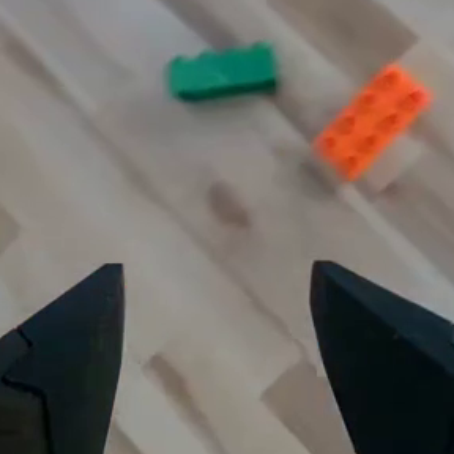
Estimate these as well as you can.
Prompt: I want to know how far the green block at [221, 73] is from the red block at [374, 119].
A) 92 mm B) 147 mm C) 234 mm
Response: A)

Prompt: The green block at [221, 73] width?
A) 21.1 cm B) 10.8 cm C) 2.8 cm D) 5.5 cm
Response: C)

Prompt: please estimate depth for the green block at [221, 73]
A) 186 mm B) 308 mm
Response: B)

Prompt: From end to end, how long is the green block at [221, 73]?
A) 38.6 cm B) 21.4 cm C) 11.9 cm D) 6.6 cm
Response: D)

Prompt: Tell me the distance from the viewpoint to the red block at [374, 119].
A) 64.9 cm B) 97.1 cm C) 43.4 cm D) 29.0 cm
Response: D)

